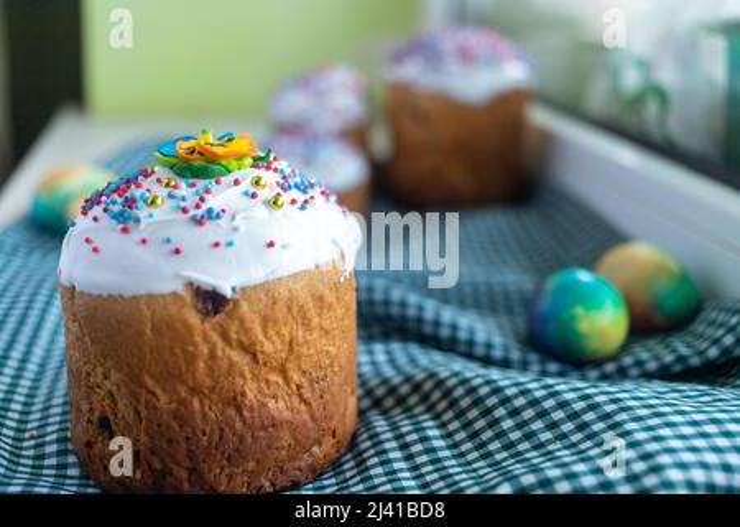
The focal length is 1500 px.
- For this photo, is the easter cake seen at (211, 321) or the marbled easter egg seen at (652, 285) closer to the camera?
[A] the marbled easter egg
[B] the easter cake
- B
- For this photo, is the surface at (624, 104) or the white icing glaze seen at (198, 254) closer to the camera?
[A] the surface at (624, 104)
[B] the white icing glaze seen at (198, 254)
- B
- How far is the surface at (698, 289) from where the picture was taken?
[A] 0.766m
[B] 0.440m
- A
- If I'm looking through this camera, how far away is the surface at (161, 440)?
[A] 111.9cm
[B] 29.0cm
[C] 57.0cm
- C
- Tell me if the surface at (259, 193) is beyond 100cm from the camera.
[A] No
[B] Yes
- A
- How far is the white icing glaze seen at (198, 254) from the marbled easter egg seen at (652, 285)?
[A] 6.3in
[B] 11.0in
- B
